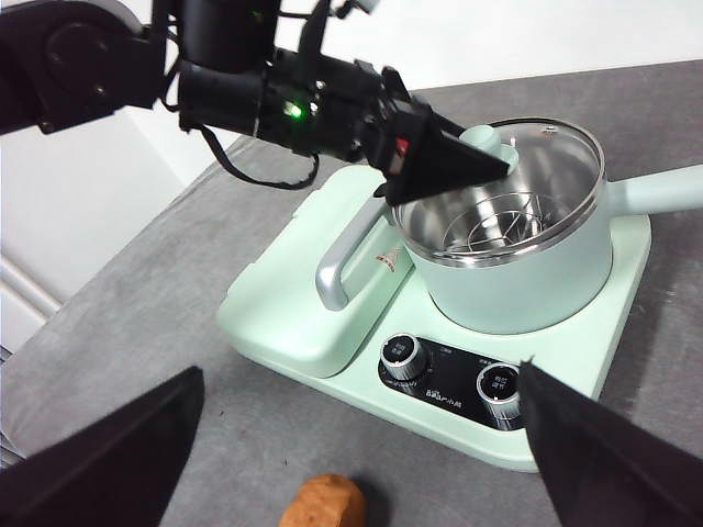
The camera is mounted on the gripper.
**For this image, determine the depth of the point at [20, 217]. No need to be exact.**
About 1.35 metres.

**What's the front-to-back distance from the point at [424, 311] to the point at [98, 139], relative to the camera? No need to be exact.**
1.02 metres, approximately.

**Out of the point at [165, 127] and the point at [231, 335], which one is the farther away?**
I'd go with the point at [165, 127].

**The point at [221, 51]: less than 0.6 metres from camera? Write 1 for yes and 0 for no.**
1

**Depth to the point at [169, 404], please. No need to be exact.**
It's about 0.10 metres away.

